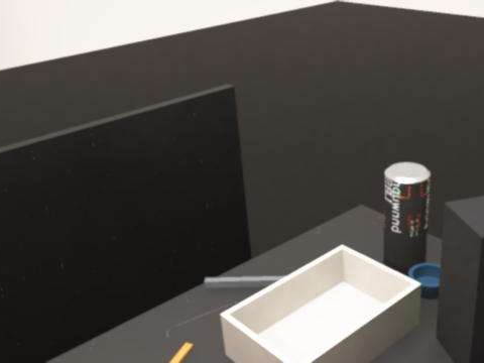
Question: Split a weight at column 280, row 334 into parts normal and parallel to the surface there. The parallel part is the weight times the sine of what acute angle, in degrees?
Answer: 0

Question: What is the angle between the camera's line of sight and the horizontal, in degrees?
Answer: 25

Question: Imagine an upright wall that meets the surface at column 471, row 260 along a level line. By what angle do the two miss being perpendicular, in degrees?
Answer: 90

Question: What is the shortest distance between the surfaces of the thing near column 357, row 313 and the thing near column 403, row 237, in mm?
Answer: 53

